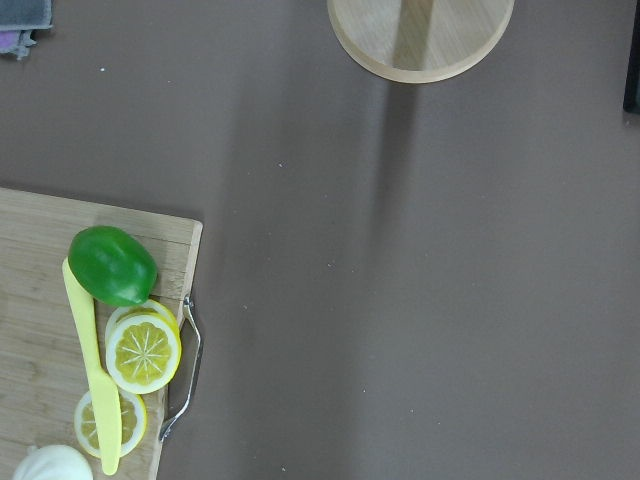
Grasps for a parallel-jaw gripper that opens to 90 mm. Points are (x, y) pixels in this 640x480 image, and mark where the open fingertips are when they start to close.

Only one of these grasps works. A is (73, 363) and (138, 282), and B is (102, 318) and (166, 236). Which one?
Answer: B

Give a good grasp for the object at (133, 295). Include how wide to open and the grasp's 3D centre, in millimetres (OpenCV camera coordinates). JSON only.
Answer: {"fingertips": [[91, 298], [153, 235]], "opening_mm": 69, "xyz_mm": [-153, 22, 356]}

